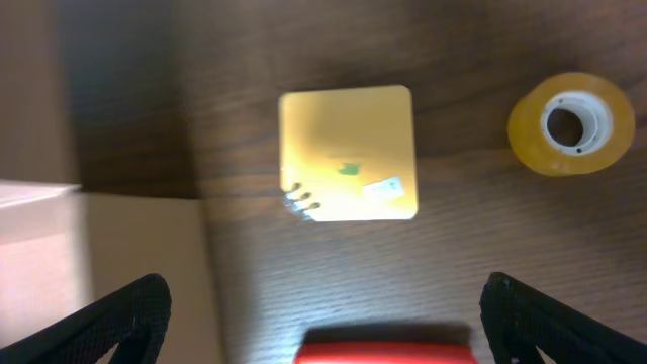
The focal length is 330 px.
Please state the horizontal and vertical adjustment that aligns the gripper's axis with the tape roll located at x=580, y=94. 141mm to the right / 40mm up
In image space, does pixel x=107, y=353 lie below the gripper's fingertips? yes
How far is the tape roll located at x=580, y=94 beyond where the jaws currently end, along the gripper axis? ~109mm
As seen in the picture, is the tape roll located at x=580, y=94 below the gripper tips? no
